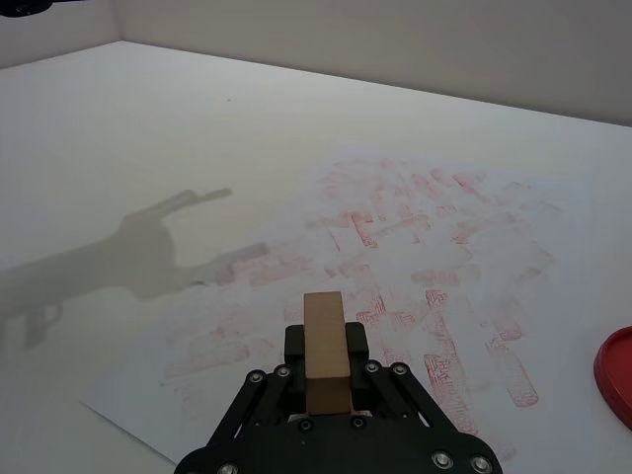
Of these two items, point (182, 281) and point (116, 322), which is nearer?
point (116, 322)

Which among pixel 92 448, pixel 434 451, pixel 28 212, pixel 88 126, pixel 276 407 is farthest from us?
pixel 88 126

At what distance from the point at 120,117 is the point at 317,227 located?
321 millimetres

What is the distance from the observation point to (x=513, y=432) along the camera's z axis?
6.61 inches

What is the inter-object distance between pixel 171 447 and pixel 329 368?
0.081 metres

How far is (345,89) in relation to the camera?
1.594ft

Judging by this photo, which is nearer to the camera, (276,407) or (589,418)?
(276,407)

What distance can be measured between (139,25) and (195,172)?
0.533m

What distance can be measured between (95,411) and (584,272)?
0.281 m

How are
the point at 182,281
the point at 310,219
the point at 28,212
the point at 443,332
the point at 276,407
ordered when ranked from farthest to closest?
the point at 28,212
the point at 310,219
the point at 182,281
the point at 443,332
the point at 276,407

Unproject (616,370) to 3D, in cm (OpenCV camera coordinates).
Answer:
(14.2, 6.3, 18.2)

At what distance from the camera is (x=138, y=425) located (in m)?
0.174

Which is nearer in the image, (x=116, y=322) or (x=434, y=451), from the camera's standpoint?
(x=434, y=451)

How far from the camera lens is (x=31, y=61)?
649 millimetres

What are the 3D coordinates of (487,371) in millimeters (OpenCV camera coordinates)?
(85, 66, 190)

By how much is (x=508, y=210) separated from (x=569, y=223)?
40 mm

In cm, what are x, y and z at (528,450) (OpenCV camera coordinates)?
(9.0, 9.0, 16.2)

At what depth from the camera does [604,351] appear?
18.6 cm

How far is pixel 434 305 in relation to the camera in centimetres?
22.4

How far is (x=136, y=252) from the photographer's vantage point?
0.269 meters

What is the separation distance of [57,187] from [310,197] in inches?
8.97

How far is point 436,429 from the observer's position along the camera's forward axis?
106 millimetres

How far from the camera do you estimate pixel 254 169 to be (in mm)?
352
